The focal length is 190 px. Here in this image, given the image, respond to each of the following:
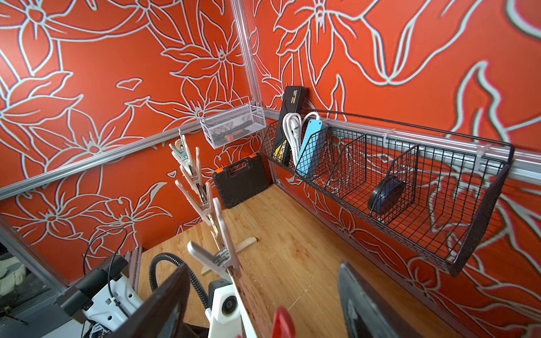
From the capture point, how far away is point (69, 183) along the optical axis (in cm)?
70.4

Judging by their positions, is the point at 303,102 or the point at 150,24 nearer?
the point at 303,102

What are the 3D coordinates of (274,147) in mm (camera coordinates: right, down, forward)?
(37, -60, 684)

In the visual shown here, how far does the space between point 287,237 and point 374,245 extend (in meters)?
0.296

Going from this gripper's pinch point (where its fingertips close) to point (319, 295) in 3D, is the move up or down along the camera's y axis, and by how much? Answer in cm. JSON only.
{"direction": "down", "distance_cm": 30.0}

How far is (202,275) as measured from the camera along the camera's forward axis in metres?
0.682

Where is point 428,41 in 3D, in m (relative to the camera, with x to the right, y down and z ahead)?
(0.271, -0.189, 0.312)

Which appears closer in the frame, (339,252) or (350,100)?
(350,100)

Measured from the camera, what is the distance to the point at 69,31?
59.2cm

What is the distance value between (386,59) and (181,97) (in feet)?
2.376

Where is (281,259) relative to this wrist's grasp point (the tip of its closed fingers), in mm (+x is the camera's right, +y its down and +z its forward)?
(57, 260, 573)

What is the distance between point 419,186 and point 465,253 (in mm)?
148

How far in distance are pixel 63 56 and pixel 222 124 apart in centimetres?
52.6

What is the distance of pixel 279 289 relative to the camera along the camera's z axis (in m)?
0.584

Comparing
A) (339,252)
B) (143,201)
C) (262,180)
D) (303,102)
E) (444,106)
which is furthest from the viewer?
(262,180)

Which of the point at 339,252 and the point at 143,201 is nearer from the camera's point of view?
the point at 339,252

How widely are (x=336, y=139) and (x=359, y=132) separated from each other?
0.352 feet

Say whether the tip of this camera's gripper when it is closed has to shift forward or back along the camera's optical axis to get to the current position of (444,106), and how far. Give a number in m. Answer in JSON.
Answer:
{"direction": "forward", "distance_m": 0.229}

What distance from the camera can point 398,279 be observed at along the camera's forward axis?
0.547 metres

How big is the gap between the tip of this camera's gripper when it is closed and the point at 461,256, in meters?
0.326

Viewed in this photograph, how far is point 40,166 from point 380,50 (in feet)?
3.510

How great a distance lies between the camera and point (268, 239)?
75.7 cm

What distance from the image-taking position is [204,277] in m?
0.675

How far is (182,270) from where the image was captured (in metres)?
0.087

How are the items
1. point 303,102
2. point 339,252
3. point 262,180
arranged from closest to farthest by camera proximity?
1. point 303,102
2. point 339,252
3. point 262,180

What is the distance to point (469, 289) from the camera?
405 millimetres

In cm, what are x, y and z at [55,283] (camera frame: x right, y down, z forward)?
(-84.9, 45.0, 76.8)
